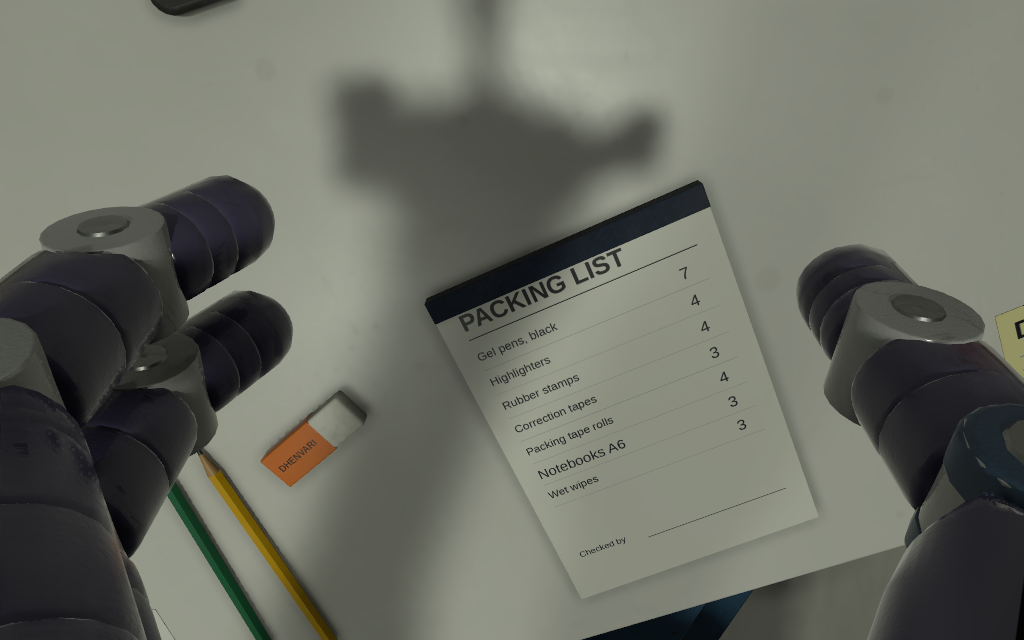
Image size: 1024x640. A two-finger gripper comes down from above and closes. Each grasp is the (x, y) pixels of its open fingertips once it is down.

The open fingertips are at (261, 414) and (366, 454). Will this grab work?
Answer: Yes

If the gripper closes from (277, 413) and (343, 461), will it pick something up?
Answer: Yes

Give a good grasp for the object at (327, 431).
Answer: [[285, 407], [345, 460]]

